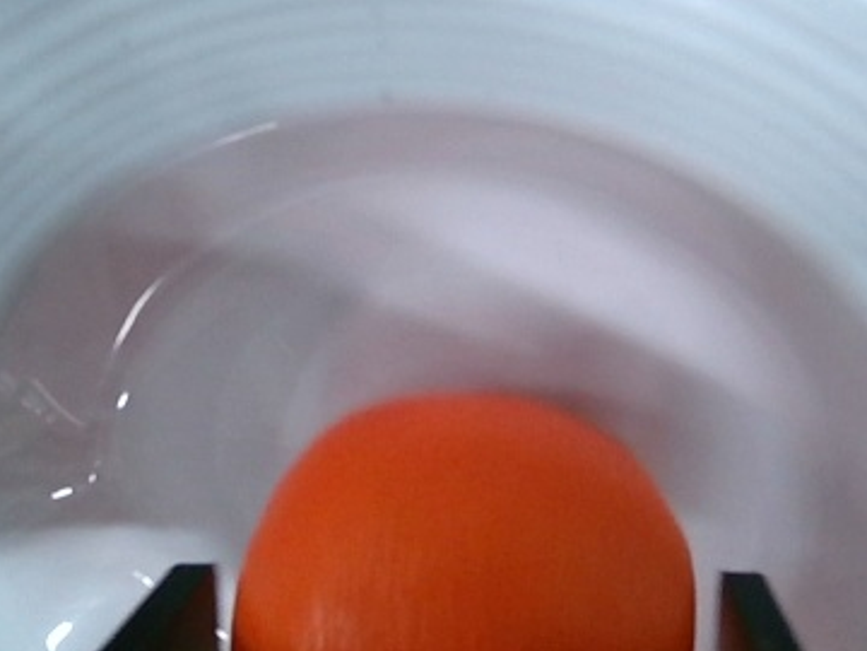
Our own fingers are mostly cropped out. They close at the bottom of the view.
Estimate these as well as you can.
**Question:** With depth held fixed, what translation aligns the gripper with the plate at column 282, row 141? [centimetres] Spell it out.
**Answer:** three centimetres to the left, eight centimetres up

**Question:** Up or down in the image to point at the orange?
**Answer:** up

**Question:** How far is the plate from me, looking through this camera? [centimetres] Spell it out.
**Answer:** fourteen centimetres

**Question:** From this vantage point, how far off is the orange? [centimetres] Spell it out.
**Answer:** twelve centimetres

